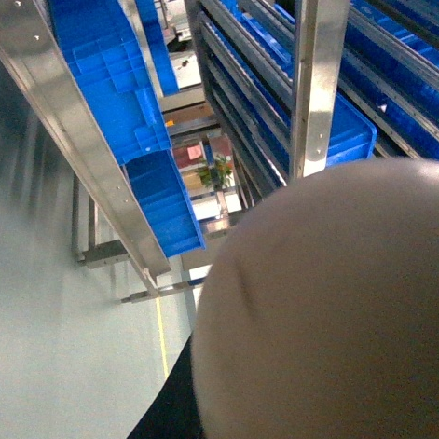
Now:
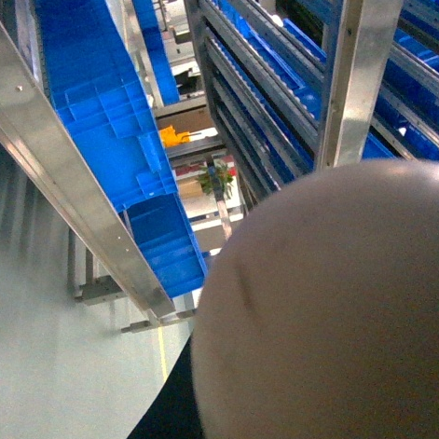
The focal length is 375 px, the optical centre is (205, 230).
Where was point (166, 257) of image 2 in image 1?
[162, 213]
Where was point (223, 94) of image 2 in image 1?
[217, 74]
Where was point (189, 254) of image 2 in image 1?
[183, 211]
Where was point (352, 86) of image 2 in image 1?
[319, 43]
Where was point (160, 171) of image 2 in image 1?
[155, 125]
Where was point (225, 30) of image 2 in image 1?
[216, 10]
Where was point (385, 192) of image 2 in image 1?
on the gripper
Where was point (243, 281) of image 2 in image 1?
on the gripper
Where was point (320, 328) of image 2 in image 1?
on the gripper
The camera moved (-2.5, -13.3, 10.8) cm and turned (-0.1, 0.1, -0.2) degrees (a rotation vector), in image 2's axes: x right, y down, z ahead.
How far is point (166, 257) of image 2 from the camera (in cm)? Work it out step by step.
Match in image 1: (162, 213)
Lens distortion: small
Without the rotation = (162, 213) rotated by (0.1, -0.1, 0.2) degrees = (161, 212)
Disparity in y = 212 - 257 = -45 px
Pixels from centre = 212 - 230 = -18 px
Depth = (focal length × move down - pixels from centre × move ahead) / disparity = (375 × (-13.3) - (-18) × 10.8) / (-45) = (-4987.5 - (-194.4)) / (-45) = -4793.1 / (-45) = 106.5 cm
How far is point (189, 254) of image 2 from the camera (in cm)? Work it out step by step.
Match in image 1: (183, 211)
Lens distortion: small
Without the rotation = (183, 211) rotated by (0.1, -0.1, 0.2) degrees = (182, 210)
Disparity in y = 210 - 254 = -44 px
Pixels from centre = 210 - 230 = -20 px
Depth = (focal length × move down - pixels from centre × move ahead) / disparity = (375 × (-13.3) - (-20) × 10.8) / (-44) = (-4987.5 - (-216)) / (-44) = -4771.5 / (-44) = 108.4 cm
